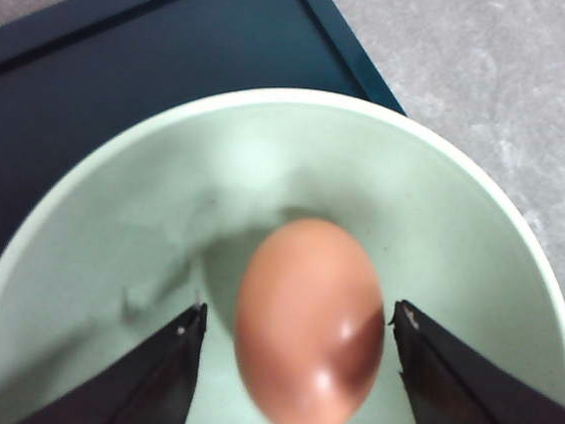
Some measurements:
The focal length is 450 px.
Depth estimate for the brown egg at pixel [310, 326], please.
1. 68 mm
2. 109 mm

2

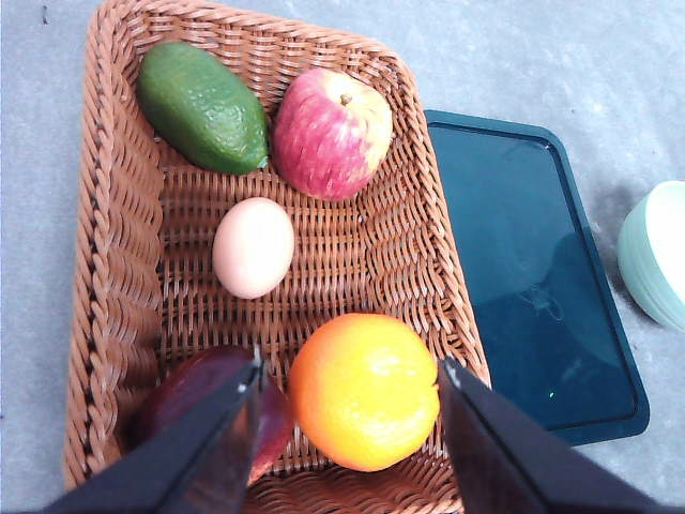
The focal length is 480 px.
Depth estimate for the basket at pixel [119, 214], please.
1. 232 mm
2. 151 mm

1

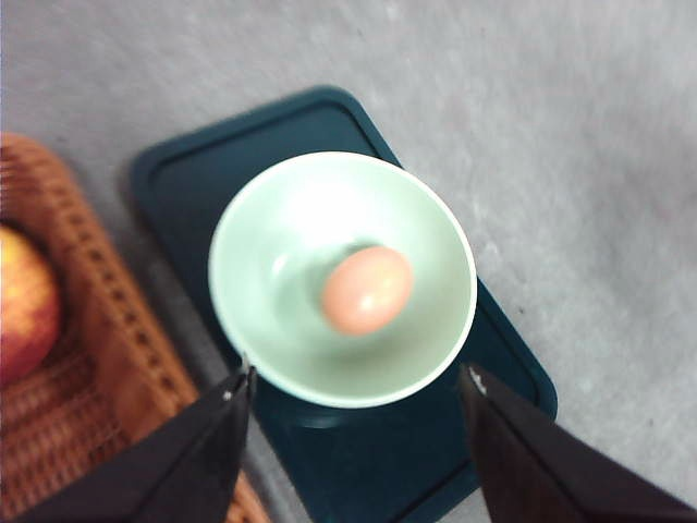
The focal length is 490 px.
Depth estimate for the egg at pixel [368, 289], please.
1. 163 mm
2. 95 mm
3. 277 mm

3

